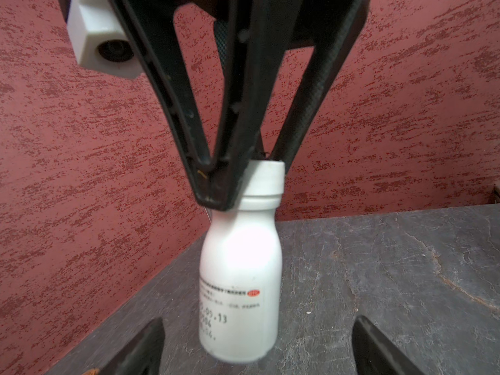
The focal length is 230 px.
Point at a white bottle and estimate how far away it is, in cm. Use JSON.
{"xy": [241, 261], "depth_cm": 8.1}
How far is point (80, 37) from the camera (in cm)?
10.9
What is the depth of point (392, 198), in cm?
53.4
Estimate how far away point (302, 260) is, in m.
0.44
